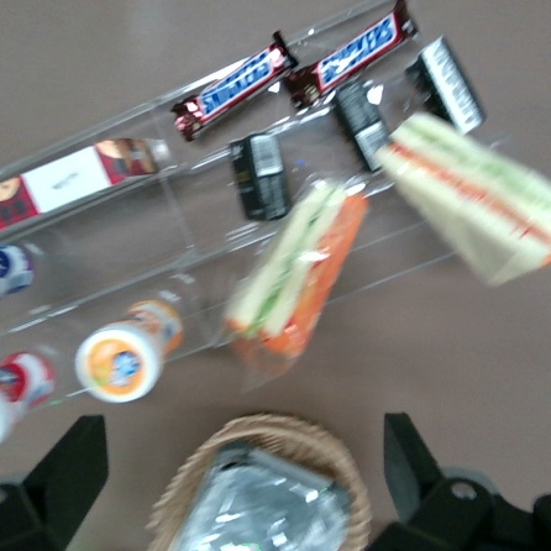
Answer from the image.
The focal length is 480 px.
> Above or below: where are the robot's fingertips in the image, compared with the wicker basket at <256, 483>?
Above.
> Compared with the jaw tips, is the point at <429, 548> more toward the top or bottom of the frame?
Bottom.
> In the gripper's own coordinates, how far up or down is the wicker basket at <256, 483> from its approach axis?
24.5 centimetres down.
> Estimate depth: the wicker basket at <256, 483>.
~52.4 centimetres.
